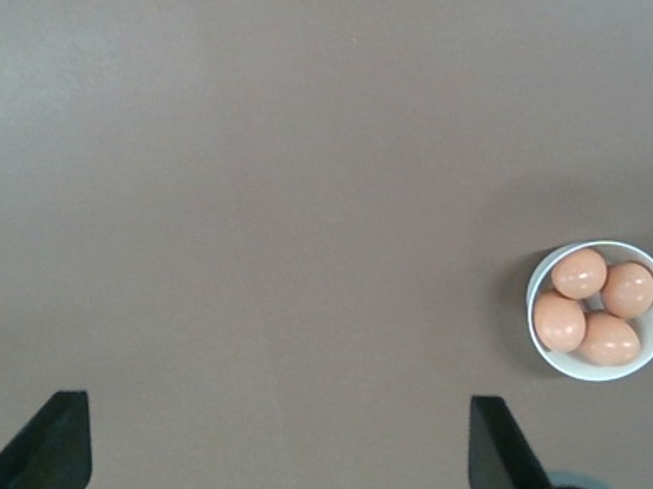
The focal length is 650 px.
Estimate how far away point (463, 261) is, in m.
0.564
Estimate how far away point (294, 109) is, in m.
0.550
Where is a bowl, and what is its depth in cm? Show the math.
Location: (652, 326)
Opposite edges: (600, 241), (600, 381)
Apparent size = 381 - 241 = 140 px
Real size ≈ 11.5 cm
Depth = focal length × real size / apparent size = 650 × 11.5 / 140 = 53.4 cm
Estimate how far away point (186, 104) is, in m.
0.551
